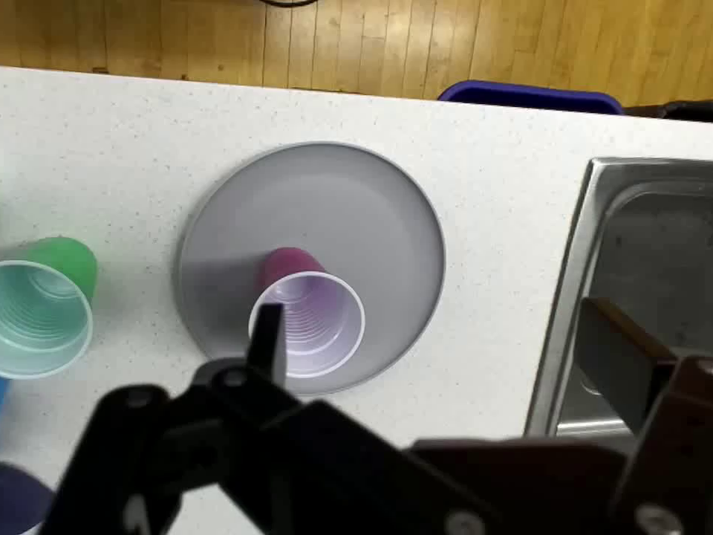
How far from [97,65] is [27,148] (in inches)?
38.69

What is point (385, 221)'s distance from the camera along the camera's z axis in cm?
54.3

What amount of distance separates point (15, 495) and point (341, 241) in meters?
0.412

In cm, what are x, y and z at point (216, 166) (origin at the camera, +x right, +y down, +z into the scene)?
(-12.6, -9.0, 48.3)

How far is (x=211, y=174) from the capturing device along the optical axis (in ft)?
1.587

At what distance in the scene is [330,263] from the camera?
540 millimetres

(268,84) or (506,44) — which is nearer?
(268,84)

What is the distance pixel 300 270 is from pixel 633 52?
1.594 metres

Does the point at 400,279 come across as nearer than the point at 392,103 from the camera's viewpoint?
No

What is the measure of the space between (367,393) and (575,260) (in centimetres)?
27.5

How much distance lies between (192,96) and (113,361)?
0.265m

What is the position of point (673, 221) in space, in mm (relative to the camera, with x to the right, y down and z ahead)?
(362, -53, 645)

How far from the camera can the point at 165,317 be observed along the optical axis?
520mm

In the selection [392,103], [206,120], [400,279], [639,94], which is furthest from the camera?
[639,94]

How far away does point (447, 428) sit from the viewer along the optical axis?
0.654 metres

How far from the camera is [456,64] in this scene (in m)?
1.503

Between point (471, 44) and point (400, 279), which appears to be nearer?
point (400, 279)

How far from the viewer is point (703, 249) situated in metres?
0.672

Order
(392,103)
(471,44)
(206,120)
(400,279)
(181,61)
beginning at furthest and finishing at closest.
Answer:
(471,44)
(181,61)
(400,279)
(392,103)
(206,120)

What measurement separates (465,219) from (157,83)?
0.320 metres

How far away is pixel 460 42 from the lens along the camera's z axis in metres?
1.484

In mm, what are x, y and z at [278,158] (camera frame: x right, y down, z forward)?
(-72, -99, 492)

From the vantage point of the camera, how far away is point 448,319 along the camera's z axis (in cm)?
60.5
